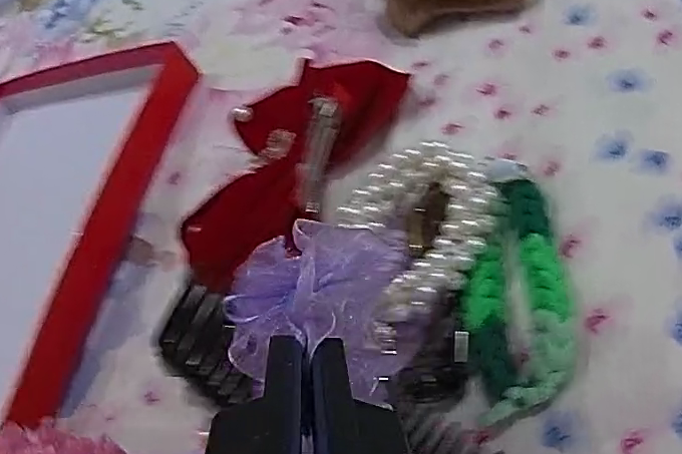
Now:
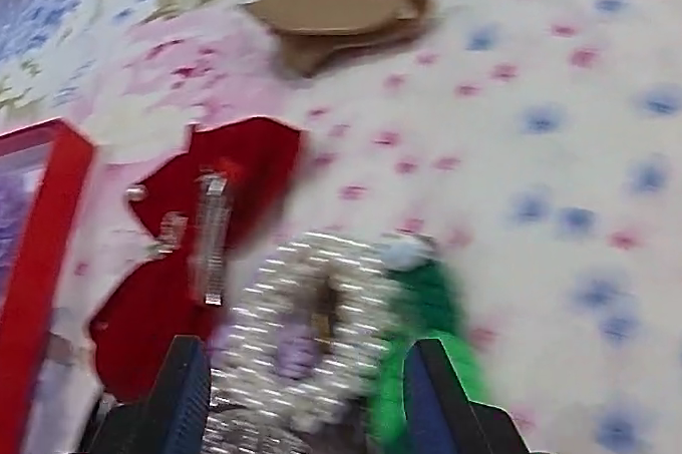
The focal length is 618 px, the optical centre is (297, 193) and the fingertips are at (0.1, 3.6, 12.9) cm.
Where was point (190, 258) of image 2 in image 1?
[297, 165]
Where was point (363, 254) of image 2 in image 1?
[471, 164]
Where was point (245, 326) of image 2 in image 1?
[346, 224]
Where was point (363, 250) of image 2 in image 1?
[471, 161]
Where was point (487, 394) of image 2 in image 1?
[572, 291]
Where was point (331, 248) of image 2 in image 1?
[444, 154]
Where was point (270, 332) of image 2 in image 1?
[371, 230]
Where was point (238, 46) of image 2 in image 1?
[347, 5]
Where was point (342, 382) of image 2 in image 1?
[441, 273]
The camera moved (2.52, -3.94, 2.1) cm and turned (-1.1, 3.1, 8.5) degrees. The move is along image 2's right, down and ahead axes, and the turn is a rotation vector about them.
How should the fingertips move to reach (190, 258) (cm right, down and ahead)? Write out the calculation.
Match in image 1: (297, 165)
Lens distortion: small
Corrected for the turn = (297, 165) rotated by (1.1, -3.1, -8.5) degrees = (259, 156)
Parallax in y = 156 - 258 = -102 px
Pixels from centre = 156 - 193 = -37 px
Depth = (focal length * move down - pixels from centre * move ahead) / parallax = (618 * (-3.94) - (-37) * 2.1) / (-102) = (-2434.92 - (-77.7)) / (-102) = -2357.22 / (-102) = 23.1 cm
Right of the camera = (x - centre x) * depth / focal length = (190 - 297) * 23.1 / 618 = -4.0 cm
Down from the camera = (y - centre y) * depth / focal length = (258 - 193) * 23.1 / 618 = 2.4 cm
Offset = (right, down, depth) - fingertips = (-4.0, 2.4, 23.1) - (0.1, 3.6, 12.9) = (-4.1, -1.2, 10.2) cm
Is that point where the fingertips would close? no
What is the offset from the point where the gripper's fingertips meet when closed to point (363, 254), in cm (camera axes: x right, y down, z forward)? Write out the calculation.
Match in image 1: (471, 164)
Lens distortion: small
Corrected for the turn = (471, 164) rotated by (1.1, -3.1, -8.5) degrees = (429, 130)
Parallax in y = 130 - 254 = -124 px
Pixels from centre = 130 - 193 = -63 px
Depth = (focal length * move down - pixels from centre * move ahead) / parallax = (618 * (-3.94) - (-63) * 2.1) / (-124) = (-2434.92 - (-132.3)) / (-124) = -2302.62 / (-124) = 18.6 cm
Right of the camera = (x - centre x) * depth / focal length = (363 - 297) * 18.6 / 618 = 2.0 cm
Down from the camera = (y - centre y) * depth / focal length = (254 - 193) * 18.6 / 618 = 1.8 cm
Offset = (right, down, depth) - fingertips = (2.0, 1.8, 18.6) - (0.1, 3.6, 12.9) = (1.9, -1.8, 5.7) cm
Is that point where the fingertips would close? no
